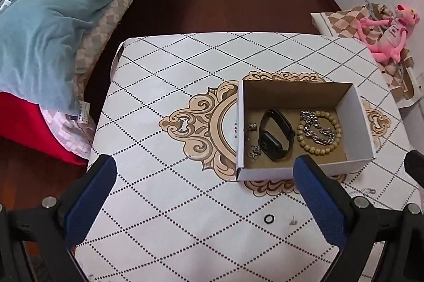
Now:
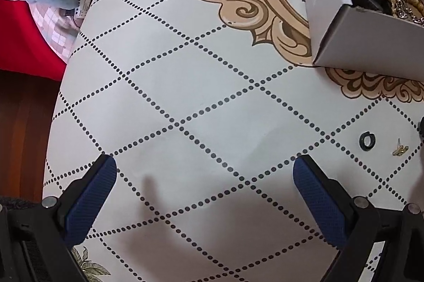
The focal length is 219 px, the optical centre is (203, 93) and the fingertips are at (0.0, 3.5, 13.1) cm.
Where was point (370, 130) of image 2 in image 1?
[271, 213]
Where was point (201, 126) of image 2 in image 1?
[175, 214]
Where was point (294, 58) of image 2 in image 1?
[225, 177]
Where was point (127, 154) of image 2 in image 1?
[136, 228]
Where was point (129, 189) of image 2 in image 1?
[138, 247]
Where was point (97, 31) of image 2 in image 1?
[107, 151]
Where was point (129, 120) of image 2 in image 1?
[136, 211]
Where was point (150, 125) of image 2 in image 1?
[148, 214]
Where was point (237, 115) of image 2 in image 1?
[194, 209]
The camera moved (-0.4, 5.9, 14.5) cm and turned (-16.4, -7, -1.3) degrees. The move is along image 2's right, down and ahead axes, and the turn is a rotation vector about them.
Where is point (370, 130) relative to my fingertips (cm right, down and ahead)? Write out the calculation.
Same point in image 1: (271, 213)
Lens distortion: too large to triangulate
Depth ≈ 12.5 cm
Right of the camera ≈ 12.3 cm
Down from the camera ≈ 2.8 cm
Offset = (right, down, depth) - fingertips = (12.3, 2.8, 12.5) - (0.0, 3.5, 13.1) = (12.3, -0.7, -0.6) cm
Would the fingertips close on that exact spot? no
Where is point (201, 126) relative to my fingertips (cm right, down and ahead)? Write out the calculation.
Same point in image 1: (175, 214)
Lens distortion: too large to triangulate
Depth ≈ 14.9 cm
Right of the camera = (x - centre x) · depth / focal length = (201 - 203) · 14.9 / 219 = -0.1 cm
Down from the camera = (y - centre y) · depth / focal length = (126 - 93) · 14.9 / 219 = 2.2 cm
Offset = (right, down, depth) - fingertips = (-0.1, 2.2, 14.9) - (0.0, 3.5, 13.1) = (-0.1, -1.3, 1.8) cm
Would the fingertips close on that exact spot? no
